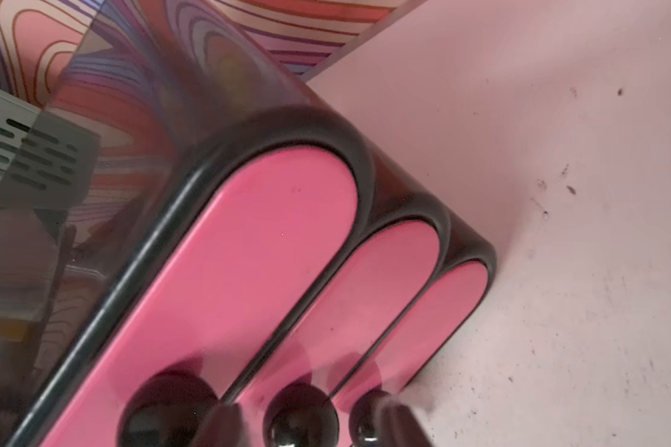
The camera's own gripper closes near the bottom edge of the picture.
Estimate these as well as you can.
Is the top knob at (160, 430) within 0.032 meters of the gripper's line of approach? No
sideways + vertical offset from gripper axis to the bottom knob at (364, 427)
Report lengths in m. Right 0.02 meters / down 0.10 meters
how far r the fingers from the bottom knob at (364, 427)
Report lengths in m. 0.12 meters
